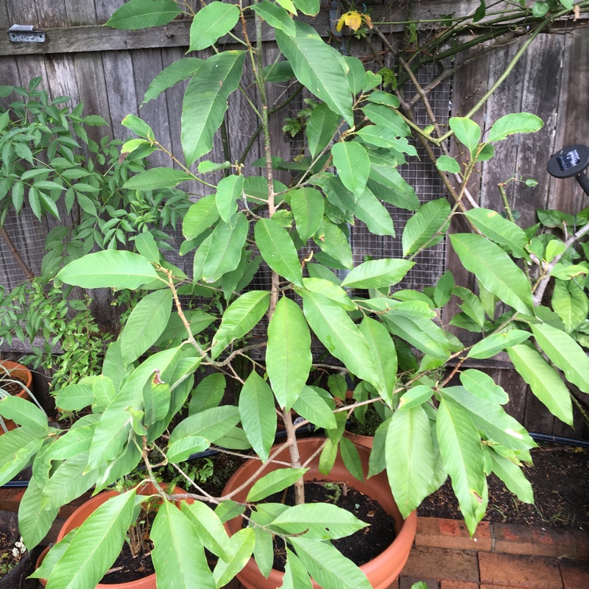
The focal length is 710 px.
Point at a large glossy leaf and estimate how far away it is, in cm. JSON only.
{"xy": [462, 460], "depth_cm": 126.1}
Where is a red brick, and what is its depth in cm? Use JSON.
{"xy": [533, 540], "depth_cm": 182.2}
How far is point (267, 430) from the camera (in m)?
1.342
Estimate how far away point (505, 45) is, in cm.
178.1
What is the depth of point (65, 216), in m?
2.184
